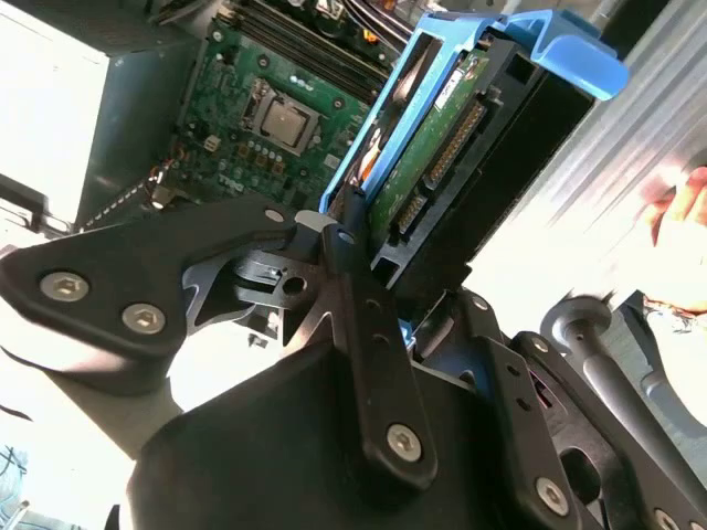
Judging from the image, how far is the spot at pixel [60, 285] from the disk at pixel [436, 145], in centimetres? 8.8 centimetres
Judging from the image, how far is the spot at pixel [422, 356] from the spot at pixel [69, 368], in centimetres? 8.8 centimetres
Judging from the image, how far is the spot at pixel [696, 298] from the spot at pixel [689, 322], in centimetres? 4.0 centimetres
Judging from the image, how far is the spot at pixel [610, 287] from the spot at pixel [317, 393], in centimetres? 51.7 centimetres
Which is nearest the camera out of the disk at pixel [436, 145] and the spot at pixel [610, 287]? The disk at pixel [436, 145]
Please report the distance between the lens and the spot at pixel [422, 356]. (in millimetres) 126 millimetres
